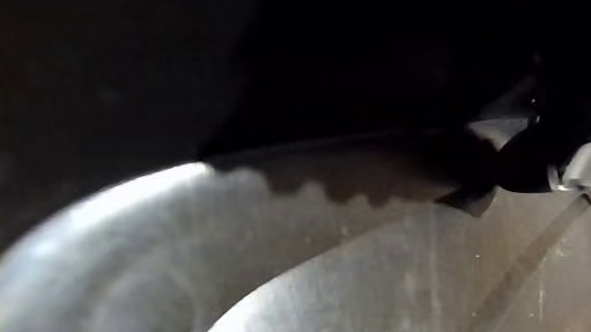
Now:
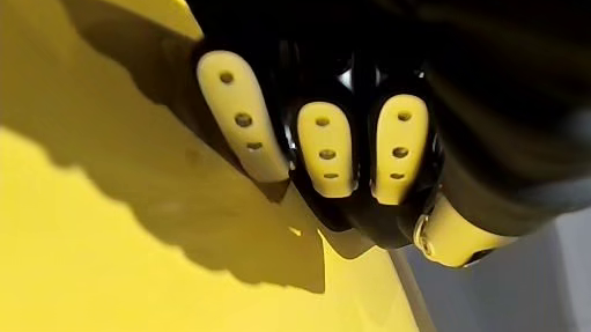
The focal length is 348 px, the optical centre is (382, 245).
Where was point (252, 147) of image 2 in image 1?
moved
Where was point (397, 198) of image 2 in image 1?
moved
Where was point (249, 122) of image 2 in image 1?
moved
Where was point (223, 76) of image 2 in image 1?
moved
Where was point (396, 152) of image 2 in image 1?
moved
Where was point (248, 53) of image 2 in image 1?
moved
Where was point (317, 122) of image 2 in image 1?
moved
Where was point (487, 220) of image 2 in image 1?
on the gripper
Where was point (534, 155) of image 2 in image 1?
on the gripper
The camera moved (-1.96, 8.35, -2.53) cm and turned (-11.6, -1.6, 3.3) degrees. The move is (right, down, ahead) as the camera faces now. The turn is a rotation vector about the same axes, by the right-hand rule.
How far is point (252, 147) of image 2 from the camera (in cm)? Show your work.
Match in image 1: it moved, so can't triangulate
Depth: about 8.9 cm
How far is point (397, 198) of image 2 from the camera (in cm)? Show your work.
Match in image 1: it moved, so can't triangulate
Depth: about 10.3 cm
